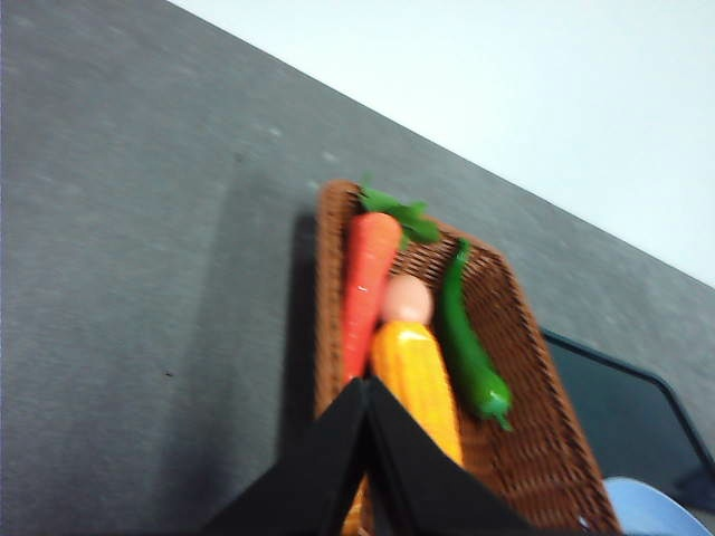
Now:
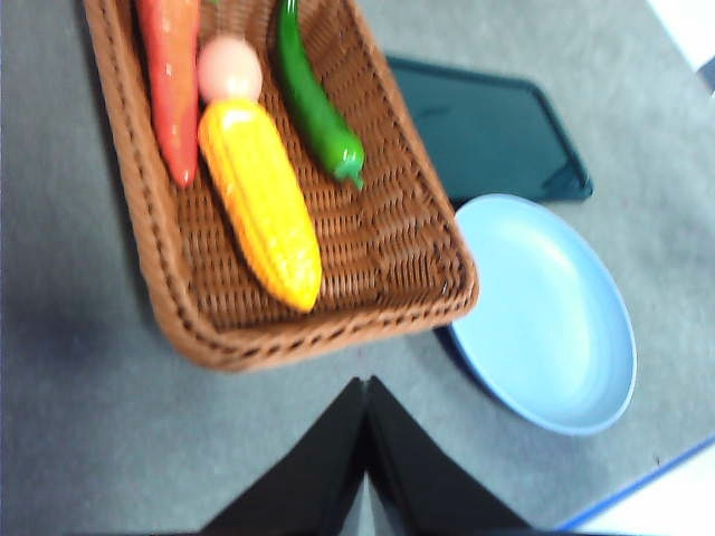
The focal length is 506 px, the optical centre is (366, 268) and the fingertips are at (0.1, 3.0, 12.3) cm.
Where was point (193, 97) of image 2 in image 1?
[374, 314]
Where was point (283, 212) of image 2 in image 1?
[439, 427]
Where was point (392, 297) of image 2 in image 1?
out of view
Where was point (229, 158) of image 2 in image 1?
[398, 368]
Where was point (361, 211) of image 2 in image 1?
[497, 458]
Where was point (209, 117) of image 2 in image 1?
[386, 332]
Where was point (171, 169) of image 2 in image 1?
[343, 367]
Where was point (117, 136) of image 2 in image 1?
[322, 325]
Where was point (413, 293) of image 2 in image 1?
out of view
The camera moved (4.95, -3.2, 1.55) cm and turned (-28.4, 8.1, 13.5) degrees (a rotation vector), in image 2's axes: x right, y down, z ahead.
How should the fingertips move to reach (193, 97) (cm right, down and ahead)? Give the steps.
Match in image 1: (374, 314)
Lens distortion: small
With the camera's turn undone = (374, 314) rotated by (28.4, -8.1, -13.5) degrees = (279, 58)
Shift in x = 279 - 193 = 86 px
Pixels from centre = 279 - 366 = -87 px
Depth = (focal length * move right - pixels from centre * move ahead) / shift = (506 * 4.95 - (-87) * 1.55) / 86 = (2504.7 - (-134.85)) / 86 = 2639.55 / 86 = 30.7 cm
Right of the camera = (x - centre x) * depth / focal length = (193 - 366) * 30.7 / 506 = -10.5 cm
Down from the camera = (y - centre y) * depth / focal length = (97 - 268) * 30.7 / 506 = -10.4 cm
Offset = (right, down, depth) - fingertips = (-10.5, -10.4, 30.7) - (0.1, 3.0, 12.3) = (-10.6, -13.4, 18.4) cm
Is that point where the fingertips would close? no
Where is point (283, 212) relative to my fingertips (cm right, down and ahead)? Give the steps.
Match in image 1: (439, 427)
Lens distortion: small
With the camera's turn undone = (439, 427) rotated by (28.4, -8.1, -13.5) degrees = (370, 159)
Shift in x = 370 - 283 = 87 px
Pixels from centre = 370 - 366 = 4 px
Depth = (focal length * move right - pixels from centre * move ahead) / shift = (506 * 4.95 - 4 * 1.55) / 87 = (2504.7 - 6.2) / 87 = 2498.5 / 87 = 28.7 cm
Right of the camera = (x - centre x) * depth / focal length = (283 - 366) * 28.7 / 506 = -4.7 cm
Down from the camera = (y - centre y) * depth / focal length = (212 - 268) * 28.7 / 506 = -3.2 cm
Offset = (right, down, depth) - fingertips = (-4.7, -3.2, 28.7) - (0.1, 3.0, 12.3) = (-4.8, -6.2, 16.4) cm
Is that point where the fingertips would close? no
